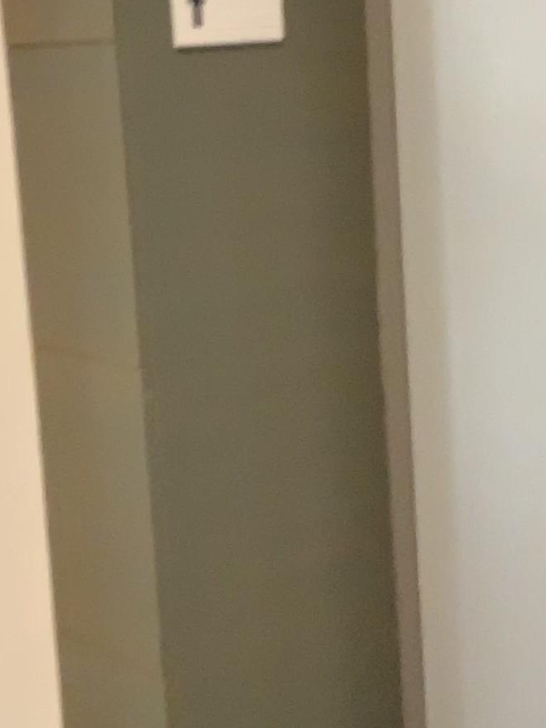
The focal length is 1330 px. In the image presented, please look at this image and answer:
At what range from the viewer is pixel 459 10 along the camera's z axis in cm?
211

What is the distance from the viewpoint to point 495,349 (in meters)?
2.21

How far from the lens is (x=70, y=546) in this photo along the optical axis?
237cm

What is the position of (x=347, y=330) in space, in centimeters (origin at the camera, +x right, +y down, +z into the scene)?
(13, -6, 232)

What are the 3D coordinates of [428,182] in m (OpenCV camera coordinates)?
(0.26, -0.31, 2.24)

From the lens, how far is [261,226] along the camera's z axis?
7.12ft

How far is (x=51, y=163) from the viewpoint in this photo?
2.21 m

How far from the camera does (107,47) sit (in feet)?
6.42

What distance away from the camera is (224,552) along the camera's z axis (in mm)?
2232

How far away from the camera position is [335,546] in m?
2.38

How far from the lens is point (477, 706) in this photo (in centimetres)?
243

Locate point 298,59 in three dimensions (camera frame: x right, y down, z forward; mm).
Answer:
(42, -501, 2150)
